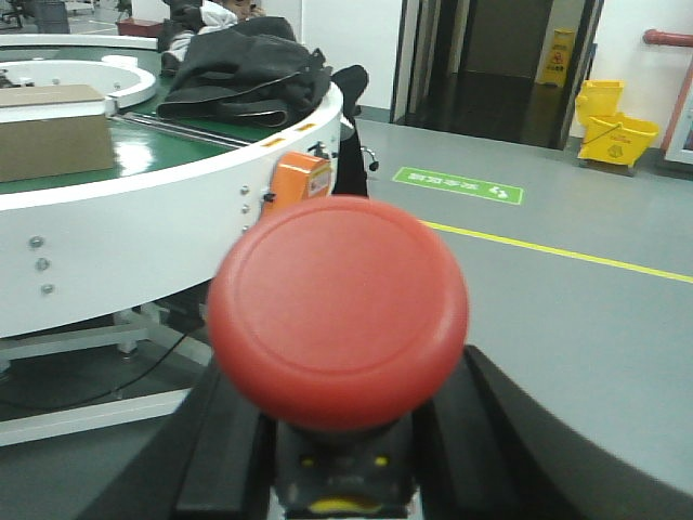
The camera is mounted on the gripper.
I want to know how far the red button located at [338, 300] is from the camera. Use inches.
3.0 inches
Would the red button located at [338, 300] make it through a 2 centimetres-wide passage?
nope
